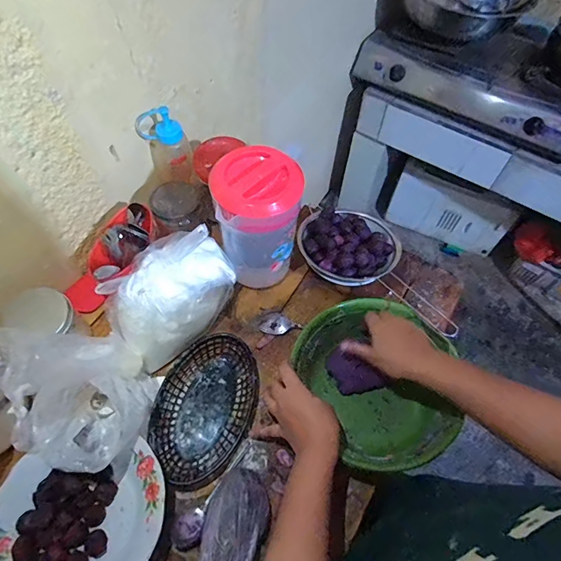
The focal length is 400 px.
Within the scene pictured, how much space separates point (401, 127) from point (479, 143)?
25.2cm

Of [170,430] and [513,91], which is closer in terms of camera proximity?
[170,430]

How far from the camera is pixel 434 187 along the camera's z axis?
1612mm

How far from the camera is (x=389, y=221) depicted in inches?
71.89

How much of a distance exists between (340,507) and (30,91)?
0.672 meters

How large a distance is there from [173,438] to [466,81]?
1280mm

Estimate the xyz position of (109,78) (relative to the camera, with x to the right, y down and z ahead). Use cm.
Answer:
(-24.7, -29.2, 58.2)

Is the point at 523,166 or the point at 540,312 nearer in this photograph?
the point at 523,166

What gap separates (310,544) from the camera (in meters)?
0.383

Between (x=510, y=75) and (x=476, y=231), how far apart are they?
63.3cm

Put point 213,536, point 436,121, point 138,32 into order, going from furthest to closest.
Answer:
1. point 436,121
2. point 138,32
3. point 213,536

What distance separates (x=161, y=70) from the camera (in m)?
0.658

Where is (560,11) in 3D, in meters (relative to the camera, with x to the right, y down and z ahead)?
(0.817, -0.785, 1.173)

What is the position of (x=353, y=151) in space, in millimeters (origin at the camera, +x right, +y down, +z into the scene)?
(298, -523, 1627)

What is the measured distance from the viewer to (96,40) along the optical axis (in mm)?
537

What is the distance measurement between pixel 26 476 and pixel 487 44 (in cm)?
149.3

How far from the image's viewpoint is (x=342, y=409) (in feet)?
2.014

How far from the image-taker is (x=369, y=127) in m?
1.430

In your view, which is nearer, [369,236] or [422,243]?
[369,236]

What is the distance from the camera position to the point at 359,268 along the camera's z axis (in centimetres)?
64.9

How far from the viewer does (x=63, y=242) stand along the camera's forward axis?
65.2cm

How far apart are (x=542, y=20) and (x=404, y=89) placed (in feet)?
1.448

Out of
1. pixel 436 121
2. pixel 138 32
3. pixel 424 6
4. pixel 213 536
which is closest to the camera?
pixel 213 536
